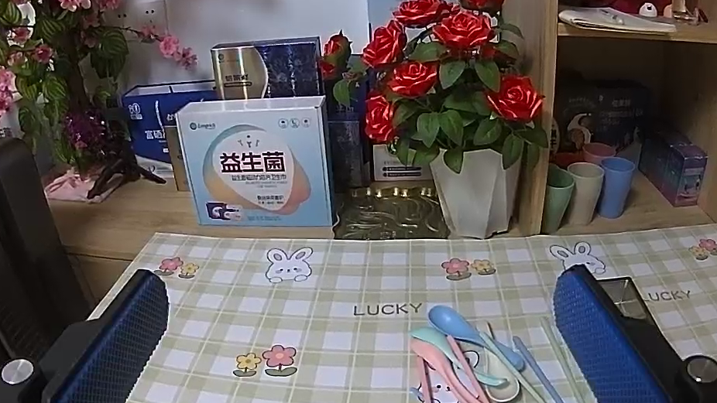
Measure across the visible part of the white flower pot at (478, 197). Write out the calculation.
Actual span ~ 13.0 cm
Edges: (440, 200), (516, 188)
Apparent span = sqrt((516 - 440)**2 + (200 - 188)**2) = 77 px
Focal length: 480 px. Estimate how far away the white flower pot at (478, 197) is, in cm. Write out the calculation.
Distance = focal length * actual span / apparent span = 480 * 13.0 / 77 = 81.0 cm
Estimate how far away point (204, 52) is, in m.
1.083
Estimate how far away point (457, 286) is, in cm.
65.1
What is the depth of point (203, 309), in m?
0.624
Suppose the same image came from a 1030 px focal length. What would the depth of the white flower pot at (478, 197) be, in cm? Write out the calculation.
Distance = focal length * actual span / apparent span = 1030 * 13.0 / 77 = 173.9 cm
